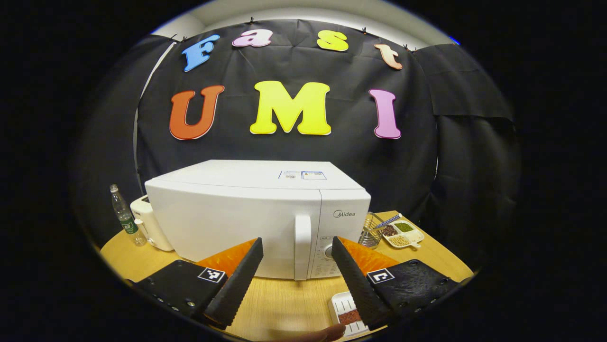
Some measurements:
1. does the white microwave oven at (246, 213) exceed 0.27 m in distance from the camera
No.
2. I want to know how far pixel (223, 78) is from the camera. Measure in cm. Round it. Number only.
50
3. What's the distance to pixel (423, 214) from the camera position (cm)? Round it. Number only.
67
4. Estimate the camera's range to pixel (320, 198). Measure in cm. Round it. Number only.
18
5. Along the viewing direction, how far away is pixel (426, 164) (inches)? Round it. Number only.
25
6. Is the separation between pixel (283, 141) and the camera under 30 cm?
No.
